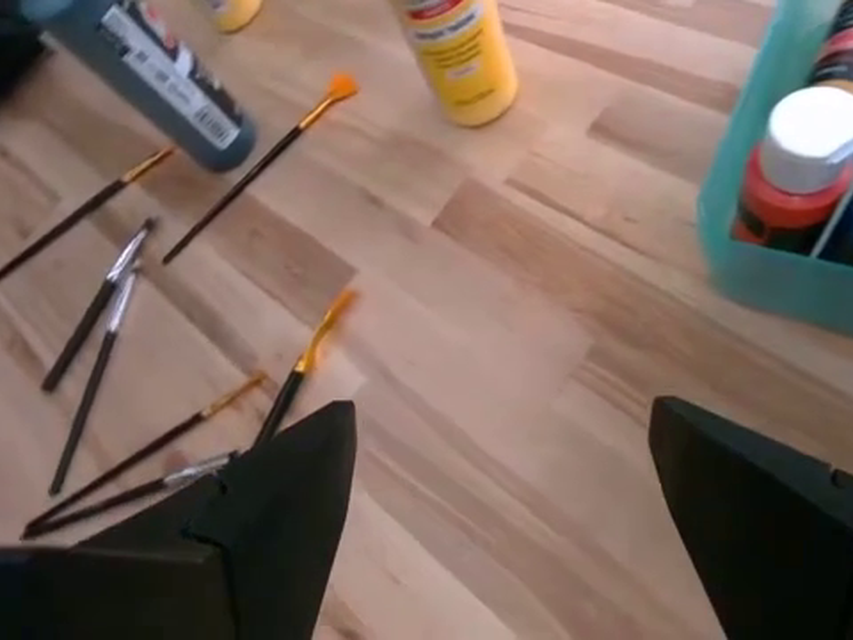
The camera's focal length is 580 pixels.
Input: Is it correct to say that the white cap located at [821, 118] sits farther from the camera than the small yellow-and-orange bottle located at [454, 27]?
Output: no
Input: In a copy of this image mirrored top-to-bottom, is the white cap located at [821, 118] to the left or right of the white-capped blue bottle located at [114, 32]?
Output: right
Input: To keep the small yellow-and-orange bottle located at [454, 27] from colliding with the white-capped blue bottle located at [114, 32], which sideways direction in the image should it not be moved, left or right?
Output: left
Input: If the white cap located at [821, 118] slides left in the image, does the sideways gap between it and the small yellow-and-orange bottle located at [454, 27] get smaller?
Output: yes
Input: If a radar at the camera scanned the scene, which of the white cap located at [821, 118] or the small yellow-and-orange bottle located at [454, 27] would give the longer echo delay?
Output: the small yellow-and-orange bottle
